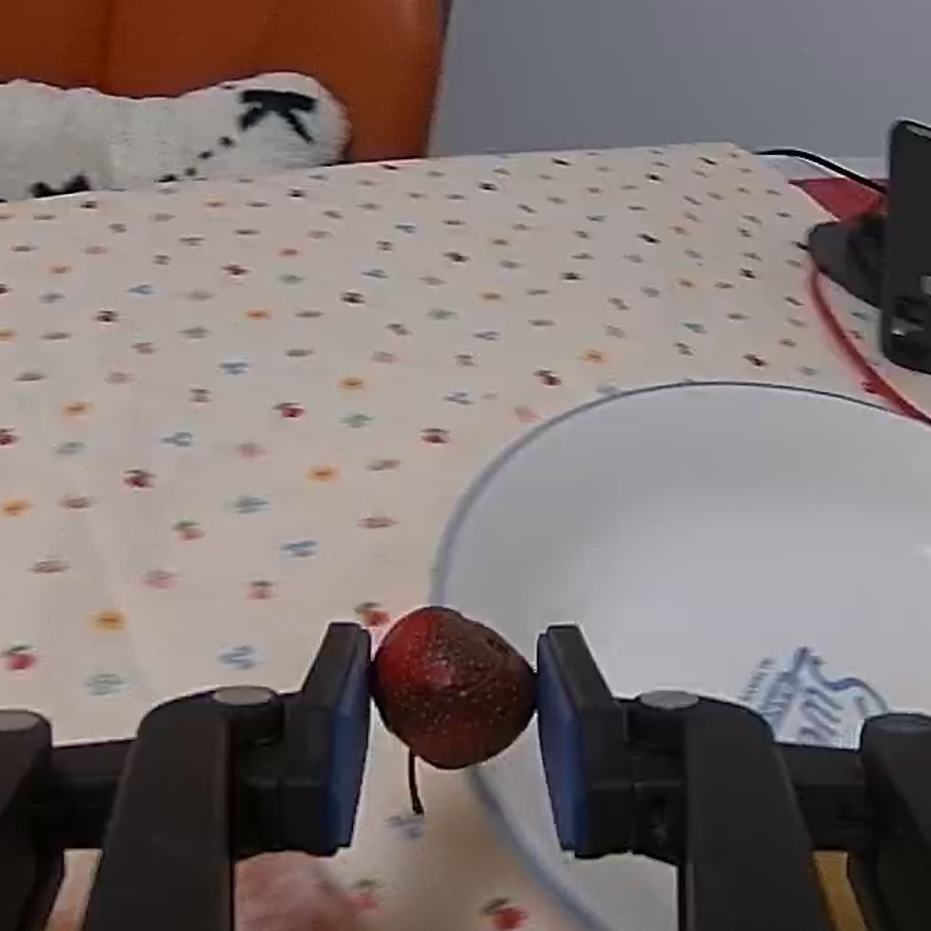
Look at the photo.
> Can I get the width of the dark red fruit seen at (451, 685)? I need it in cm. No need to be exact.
Approximately 2 cm.
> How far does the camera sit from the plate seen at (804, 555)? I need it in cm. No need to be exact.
29 cm, roughly.
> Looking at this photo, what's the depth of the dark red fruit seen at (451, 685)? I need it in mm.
It's 142 mm away.
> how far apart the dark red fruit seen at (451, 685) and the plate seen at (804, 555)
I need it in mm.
About 179 mm.
